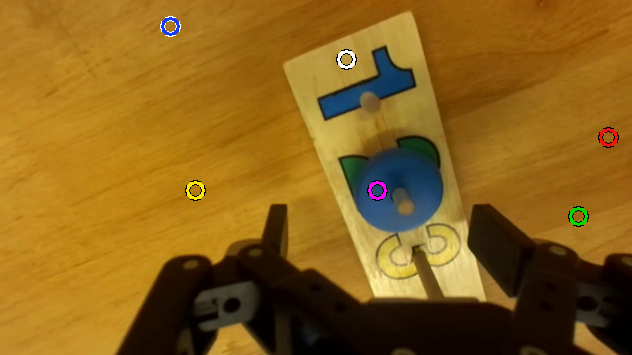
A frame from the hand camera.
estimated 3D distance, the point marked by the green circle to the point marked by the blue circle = 21.4 centimeters
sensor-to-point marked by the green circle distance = 18.5 centimeters
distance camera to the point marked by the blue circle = 14.9 centimeters
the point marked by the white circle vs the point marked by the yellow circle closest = the point marked by the white circle
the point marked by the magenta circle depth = 16.2 centimeters
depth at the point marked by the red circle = 16.9 centimeters
